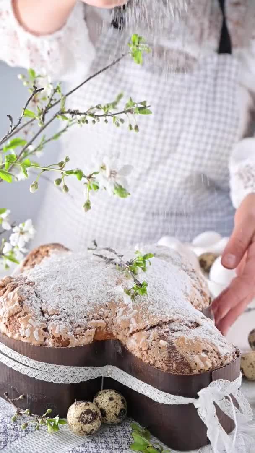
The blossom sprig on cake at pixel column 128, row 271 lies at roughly 67cm from the camera.
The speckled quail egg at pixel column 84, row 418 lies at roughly 63cm from the camera.
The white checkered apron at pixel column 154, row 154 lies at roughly 116cm from the camera.
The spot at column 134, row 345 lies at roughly 64cm from the camera.
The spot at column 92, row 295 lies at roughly 68cm from the camera.
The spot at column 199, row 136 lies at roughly 114cm from the camera.
